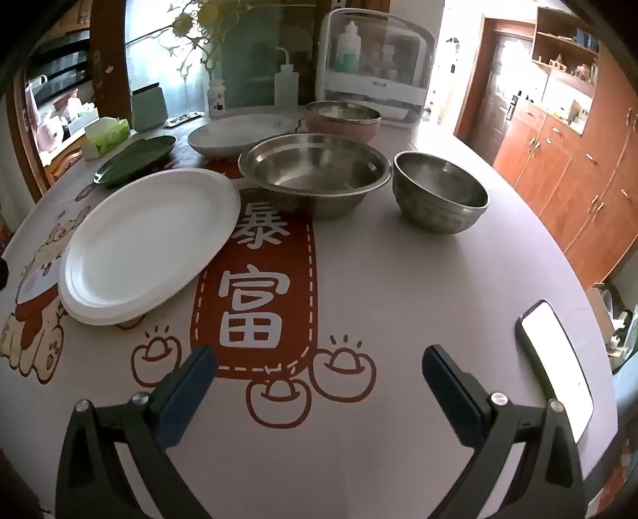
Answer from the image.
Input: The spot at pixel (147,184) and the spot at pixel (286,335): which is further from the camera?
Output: spot at pixel (147,184)
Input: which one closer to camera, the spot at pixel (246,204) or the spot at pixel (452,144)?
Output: spot at pixel (246,204)
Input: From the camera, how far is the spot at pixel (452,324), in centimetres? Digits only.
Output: 17.2
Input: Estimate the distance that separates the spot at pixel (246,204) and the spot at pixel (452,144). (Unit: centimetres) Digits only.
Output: 53.1
